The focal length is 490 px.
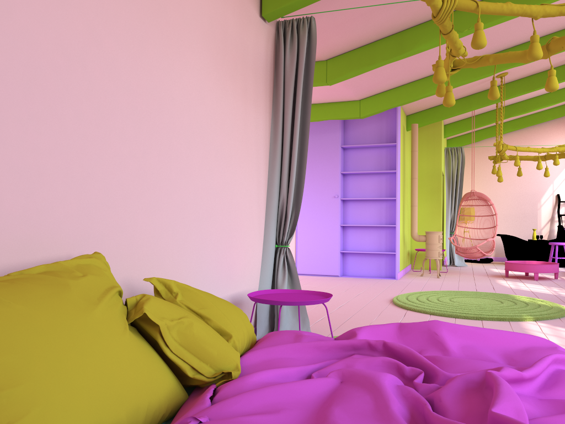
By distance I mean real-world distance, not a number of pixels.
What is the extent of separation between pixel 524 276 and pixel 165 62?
27.5 ft

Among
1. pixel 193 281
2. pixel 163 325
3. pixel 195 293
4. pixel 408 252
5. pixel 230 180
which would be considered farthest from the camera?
pixel 408 252

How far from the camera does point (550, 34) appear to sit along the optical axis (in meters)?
6.89

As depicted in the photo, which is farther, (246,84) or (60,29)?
(246,84)

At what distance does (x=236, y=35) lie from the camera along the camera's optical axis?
364 cm

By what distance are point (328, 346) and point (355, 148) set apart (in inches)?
281

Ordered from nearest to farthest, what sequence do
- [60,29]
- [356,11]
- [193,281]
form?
[60,29], [193,281], [356,11]

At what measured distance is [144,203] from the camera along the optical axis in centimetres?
260

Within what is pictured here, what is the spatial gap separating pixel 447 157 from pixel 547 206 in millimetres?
3174

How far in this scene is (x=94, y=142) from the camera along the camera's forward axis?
2.24 metres

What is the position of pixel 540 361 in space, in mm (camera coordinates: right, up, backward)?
(939, -523, -1781)

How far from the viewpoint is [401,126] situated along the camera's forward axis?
8808 mm

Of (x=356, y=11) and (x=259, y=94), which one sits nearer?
(x=259, y=94)

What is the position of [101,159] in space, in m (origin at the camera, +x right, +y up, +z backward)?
(-0.85, 0.27, -2.29)

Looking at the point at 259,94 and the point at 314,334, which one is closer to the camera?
the point at 314,334

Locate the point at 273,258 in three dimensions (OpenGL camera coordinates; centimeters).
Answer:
(-7, -35, -420)

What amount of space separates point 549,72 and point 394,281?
4.82 meters

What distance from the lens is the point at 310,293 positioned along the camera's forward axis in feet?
12.0

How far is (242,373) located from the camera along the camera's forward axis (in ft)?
6.36

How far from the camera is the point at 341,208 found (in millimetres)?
8802

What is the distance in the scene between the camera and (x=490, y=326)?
4.62 m

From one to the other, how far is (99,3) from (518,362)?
2475 millimetres

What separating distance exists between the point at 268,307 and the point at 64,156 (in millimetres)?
2373
